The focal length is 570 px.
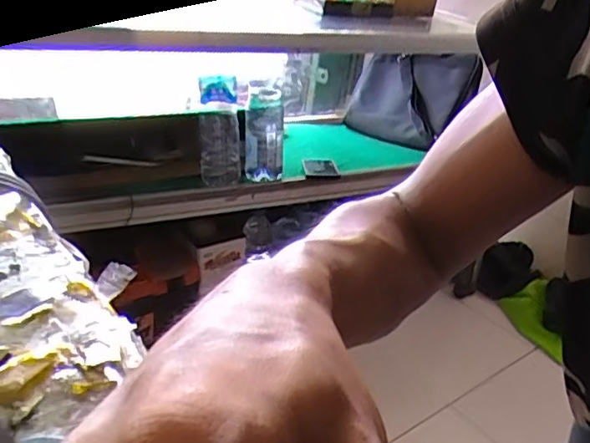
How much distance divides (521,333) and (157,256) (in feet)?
3.289

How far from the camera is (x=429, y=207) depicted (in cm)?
33.0

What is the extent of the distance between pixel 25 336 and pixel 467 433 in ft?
4.595

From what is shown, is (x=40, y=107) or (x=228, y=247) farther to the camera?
(x=40, y=107)

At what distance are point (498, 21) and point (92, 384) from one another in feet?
0.808

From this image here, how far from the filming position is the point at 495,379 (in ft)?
4.871

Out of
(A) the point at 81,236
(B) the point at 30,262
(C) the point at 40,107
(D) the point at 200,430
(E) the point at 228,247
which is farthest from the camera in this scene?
(C) the point at 40,107

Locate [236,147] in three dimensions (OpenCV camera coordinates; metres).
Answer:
(-0.125, -0.157, 1.216)

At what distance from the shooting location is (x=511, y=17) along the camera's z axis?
28.0cm

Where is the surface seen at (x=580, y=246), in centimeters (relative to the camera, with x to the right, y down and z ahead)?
(13.5, 1.2, 27.3)

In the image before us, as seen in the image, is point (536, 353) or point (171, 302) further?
point (536, 353)

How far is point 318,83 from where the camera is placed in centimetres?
177.6

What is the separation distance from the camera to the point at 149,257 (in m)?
1.306

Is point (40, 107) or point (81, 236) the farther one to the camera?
point (40, 107)

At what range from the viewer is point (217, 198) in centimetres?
120.9

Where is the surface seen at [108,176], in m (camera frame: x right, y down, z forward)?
(-0.396, -0.095, 1.220)

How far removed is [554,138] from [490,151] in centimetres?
3.6

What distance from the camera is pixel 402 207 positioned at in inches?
13.43

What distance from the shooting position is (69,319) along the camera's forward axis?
0.689 ft

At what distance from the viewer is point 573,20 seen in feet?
0.838

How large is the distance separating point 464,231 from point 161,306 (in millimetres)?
1122

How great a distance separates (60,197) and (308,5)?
670 millimetres

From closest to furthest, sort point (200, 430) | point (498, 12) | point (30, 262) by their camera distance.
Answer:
point (200, 430)
point (30, 262)
point (498, 12)
